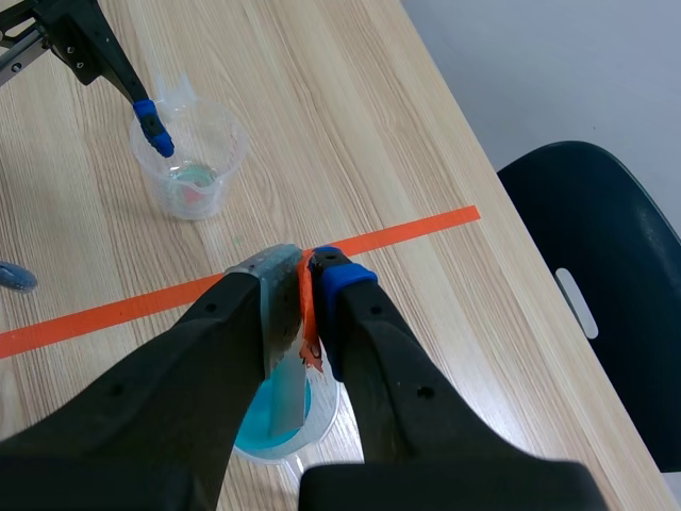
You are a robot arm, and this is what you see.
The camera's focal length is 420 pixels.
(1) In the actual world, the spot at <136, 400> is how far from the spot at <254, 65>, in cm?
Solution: 53.5 cm.
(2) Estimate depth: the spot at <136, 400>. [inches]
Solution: 2.4 in.
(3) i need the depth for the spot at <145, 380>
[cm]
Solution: 6.5 cm.
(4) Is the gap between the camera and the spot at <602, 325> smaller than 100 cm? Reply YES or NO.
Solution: YES.
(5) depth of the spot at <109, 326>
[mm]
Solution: 356 mm.
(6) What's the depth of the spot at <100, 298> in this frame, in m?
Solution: 0.364 m.
